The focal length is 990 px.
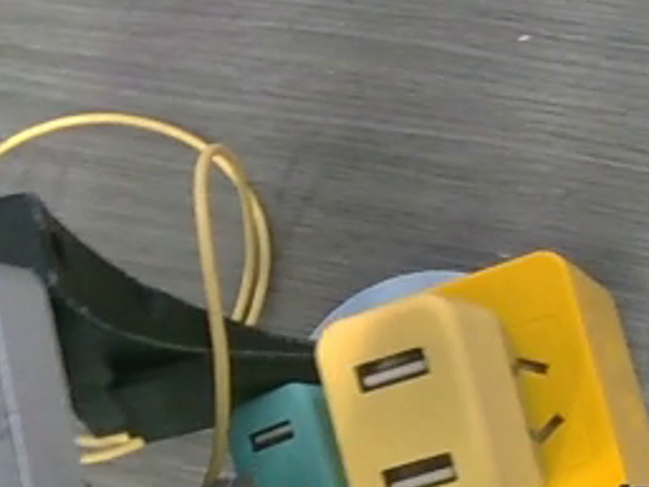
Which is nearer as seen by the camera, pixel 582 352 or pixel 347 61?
pixel 582 352

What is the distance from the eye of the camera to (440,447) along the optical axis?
0.611ft

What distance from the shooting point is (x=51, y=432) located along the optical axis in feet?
0.403

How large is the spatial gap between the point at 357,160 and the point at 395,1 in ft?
0.161

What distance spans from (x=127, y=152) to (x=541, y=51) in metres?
0.140

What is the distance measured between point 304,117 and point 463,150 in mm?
53

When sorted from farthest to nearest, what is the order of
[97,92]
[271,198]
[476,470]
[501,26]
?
[97,92]
[271,198]
[501,26]
[476,470]

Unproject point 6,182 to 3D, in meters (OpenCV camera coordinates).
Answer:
(-0.108, -0.020, 0.361)

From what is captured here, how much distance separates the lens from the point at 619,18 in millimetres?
289

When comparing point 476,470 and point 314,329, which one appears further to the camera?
point 314,329

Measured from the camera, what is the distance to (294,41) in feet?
1.067

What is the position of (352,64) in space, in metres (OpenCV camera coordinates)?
(0.009, -0.055, 0.318)

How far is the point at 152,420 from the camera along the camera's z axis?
25.3 centimetres

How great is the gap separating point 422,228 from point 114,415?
0.112 metres

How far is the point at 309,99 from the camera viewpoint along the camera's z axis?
323 mm

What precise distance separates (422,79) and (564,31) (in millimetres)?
45

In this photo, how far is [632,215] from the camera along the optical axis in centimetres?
28.5

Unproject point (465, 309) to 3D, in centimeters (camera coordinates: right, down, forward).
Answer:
(2.7, 1.3, 19.1)

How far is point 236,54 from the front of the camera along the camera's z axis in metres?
0.332

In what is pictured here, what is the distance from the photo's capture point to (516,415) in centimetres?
19.1

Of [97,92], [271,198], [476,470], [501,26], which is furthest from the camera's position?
[97,92]

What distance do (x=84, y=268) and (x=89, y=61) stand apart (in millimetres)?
164
